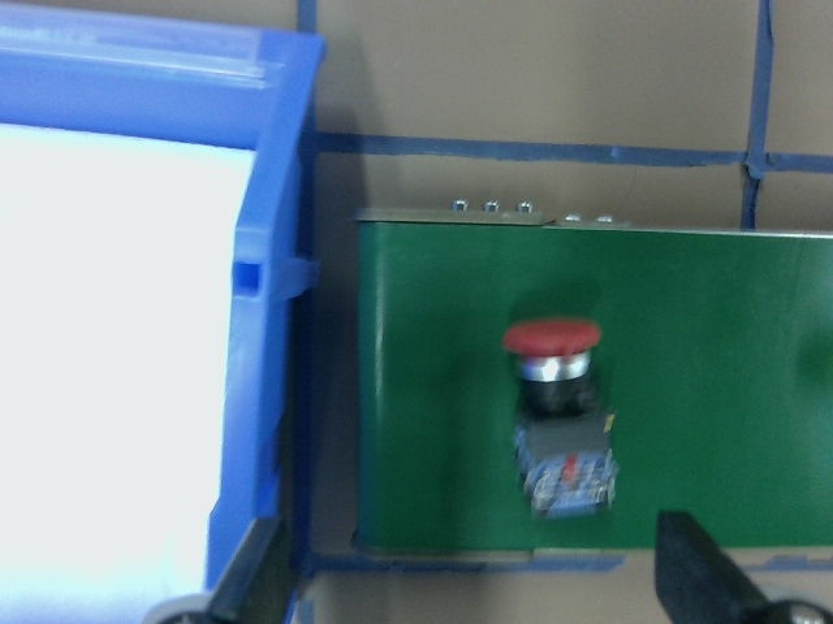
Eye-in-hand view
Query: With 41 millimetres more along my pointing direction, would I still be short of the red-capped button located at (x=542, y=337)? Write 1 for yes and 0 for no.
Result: 1
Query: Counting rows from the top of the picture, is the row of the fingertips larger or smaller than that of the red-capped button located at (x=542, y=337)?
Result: larger
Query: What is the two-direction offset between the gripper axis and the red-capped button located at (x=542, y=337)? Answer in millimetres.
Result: right 38, up 37
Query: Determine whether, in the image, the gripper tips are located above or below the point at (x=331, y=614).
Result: above
